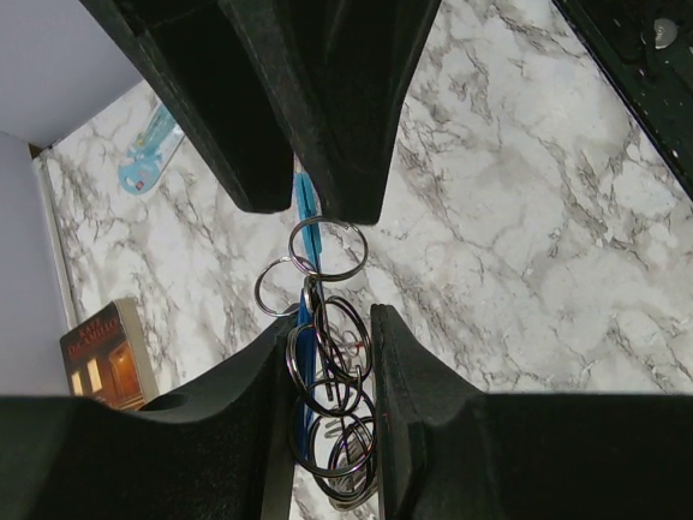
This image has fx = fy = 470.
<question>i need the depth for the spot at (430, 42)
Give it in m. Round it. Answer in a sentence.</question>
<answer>Looking through the camera, the spot at (430, 42) is about 0.52 m away.</answer>
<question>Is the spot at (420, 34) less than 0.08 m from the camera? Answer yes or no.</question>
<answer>no</answer>
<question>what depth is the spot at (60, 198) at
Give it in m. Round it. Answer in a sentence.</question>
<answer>The spot at (60, 198) sits 0.72 m from the camera.</answer>
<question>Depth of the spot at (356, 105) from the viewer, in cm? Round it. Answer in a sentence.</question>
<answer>The camera sees the spot at (356, 105) at a depth of 9 cm.</answer>
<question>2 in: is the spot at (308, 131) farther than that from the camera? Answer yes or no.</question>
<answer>yes</answer>
